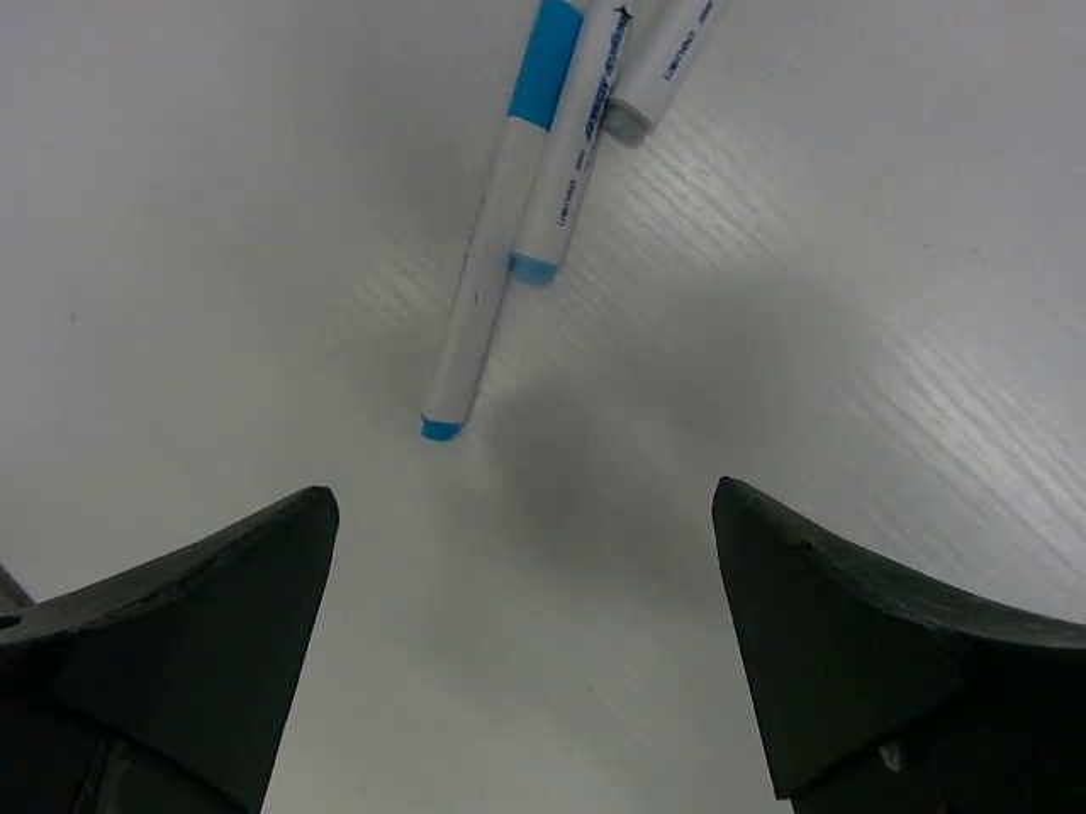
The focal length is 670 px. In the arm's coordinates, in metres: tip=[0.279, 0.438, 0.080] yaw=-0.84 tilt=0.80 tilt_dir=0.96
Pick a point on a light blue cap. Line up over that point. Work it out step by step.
Light blue cap: pixel (537, 272)
Going straight down, the gripper lands at: (564, 463)
Offset right in the picture ≈ -0.006 m
Offset up in the picture ≈ 0.054 m
Picture right, in the arm's axes = (cos(yaw), sin(yaw)) = (cos(-0.84), sin(-0.84)) = (0.667, -0.745)
Picture up, in the arm's axes = (-sin(yaw), cos(yaw)) = (0.745, 0.667)
Move = offset right × picture right + offset up × picture up = -0.006 × (0.667, -0.745) + 0.054 × (0.745, 0.667) = (0.036, 0.040) m
New position = tip + move = (0.279, 0.438) + (0.036, 0.040) = (0.315, 0.478) m
Length of the move = √(0.036² + 0.040²) = 0.054 m
Lined up before moving (within 0.02 m)? 0.054 ≥ 0.02, so no
